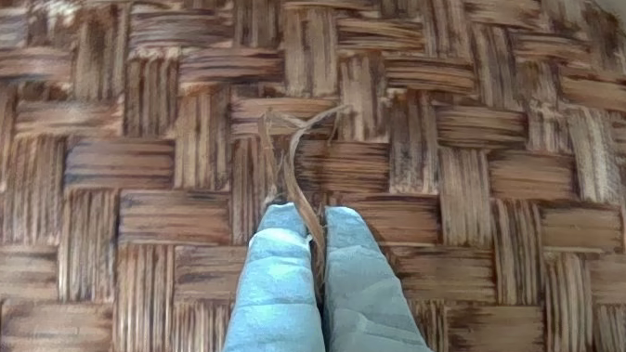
Q1. Let me check the distance from the surface at 366,157 to the surface at 474,234. (in inches) Number only.
A1. 1.4

Q2. How far does the surface at 493,319 lie from the point of view of this shot (inches)? Number only.
A2. 6.2

Q3. How far back from the lens is the surface at 198,232 (inches)? Number only.
A3. 6.0

